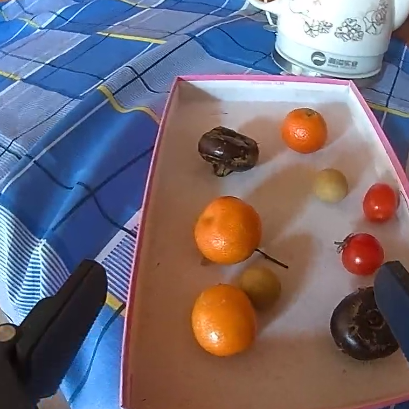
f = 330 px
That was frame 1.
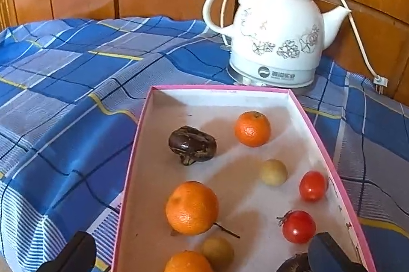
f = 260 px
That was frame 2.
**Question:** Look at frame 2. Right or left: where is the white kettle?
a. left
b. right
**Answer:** b. right

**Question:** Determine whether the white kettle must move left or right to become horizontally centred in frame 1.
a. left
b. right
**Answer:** a. left

